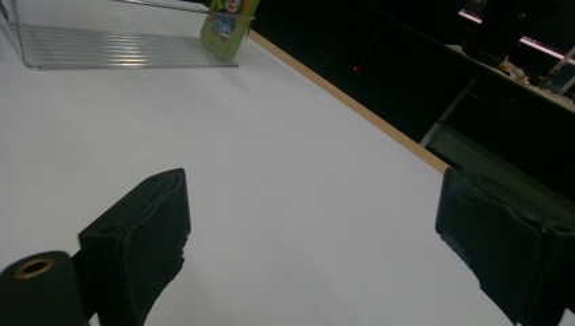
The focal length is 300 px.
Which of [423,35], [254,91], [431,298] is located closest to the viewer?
[431,298]

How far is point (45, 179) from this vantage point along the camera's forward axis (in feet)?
0.625

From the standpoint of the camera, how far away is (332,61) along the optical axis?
5.274 ft

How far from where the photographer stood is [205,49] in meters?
0.438

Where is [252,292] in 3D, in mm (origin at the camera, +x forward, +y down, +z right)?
(183, 81, -21)

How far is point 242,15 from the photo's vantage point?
397 millimetres

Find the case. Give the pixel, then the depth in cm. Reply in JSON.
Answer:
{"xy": [227, 23], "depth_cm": 41.4}

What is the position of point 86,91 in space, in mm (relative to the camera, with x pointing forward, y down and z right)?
(272, -66, -187)

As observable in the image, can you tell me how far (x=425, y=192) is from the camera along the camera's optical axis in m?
0.356

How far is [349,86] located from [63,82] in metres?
1.936

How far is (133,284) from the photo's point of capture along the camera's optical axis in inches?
2.47

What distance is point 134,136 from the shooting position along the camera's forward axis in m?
0.250

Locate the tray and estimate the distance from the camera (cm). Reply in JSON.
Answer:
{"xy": [102, 46], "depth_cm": 34.1}

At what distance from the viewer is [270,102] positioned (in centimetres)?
39.1

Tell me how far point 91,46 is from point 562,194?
73.28 inches

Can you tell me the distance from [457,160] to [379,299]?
1.624m

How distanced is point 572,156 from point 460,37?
0.759 m

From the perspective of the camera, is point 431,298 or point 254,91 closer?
point 431,298
